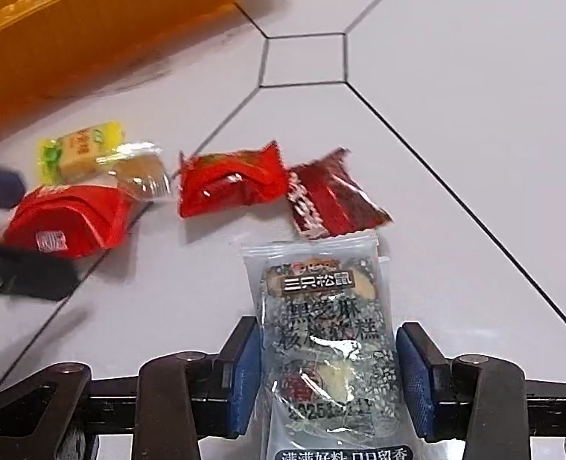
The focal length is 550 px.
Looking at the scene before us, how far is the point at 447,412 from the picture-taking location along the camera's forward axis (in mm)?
94

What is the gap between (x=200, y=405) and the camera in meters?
0.092

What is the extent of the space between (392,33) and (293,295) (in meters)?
0.210

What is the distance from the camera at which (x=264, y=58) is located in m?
0.301

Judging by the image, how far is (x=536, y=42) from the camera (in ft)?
0.919

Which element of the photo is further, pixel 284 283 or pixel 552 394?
pixel 284 283

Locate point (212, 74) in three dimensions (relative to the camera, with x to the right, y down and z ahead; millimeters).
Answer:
(-40, -86, 298)

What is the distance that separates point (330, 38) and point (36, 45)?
167 millimetres

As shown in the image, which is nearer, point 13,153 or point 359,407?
point 359,407

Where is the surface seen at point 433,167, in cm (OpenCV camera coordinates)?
(6.5, -2.7, 23.7)

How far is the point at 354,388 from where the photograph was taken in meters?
0.129

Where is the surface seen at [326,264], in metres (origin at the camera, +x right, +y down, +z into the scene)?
(0.012, 0.009, 0.149)

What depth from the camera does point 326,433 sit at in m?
0.125

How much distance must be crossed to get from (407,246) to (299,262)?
79 mm

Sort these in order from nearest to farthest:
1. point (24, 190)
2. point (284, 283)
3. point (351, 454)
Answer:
point (351, 454) < point (284, 283) < point (24, 190)

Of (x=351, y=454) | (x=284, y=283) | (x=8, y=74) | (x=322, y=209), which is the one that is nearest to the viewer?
(x=351, y=454)

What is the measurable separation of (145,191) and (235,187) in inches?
1.65

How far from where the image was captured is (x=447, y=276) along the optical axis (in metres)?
0.204

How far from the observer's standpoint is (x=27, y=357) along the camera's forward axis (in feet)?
0.687

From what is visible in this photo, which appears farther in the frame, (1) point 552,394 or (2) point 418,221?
(2) point 418,221

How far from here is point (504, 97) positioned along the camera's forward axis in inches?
10.09

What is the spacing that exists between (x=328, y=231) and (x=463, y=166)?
7.3cm

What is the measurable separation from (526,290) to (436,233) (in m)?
0.043
